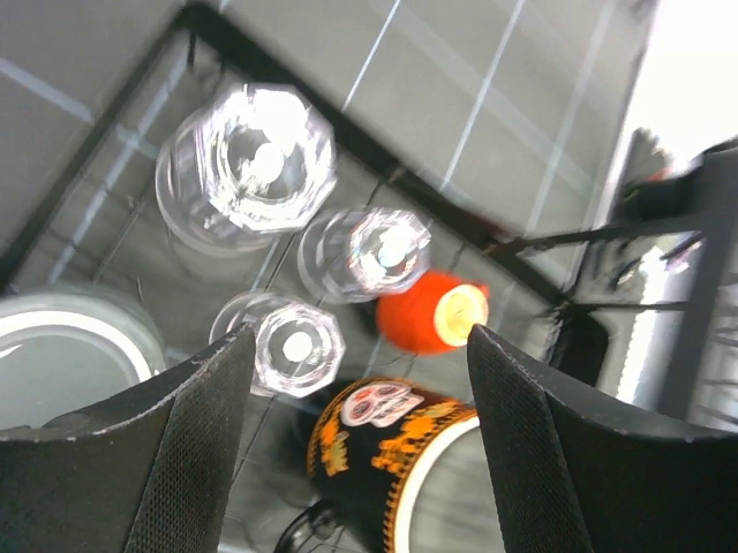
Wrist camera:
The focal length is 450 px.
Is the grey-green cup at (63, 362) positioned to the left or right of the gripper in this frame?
left

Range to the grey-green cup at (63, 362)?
roughly 16.6cm

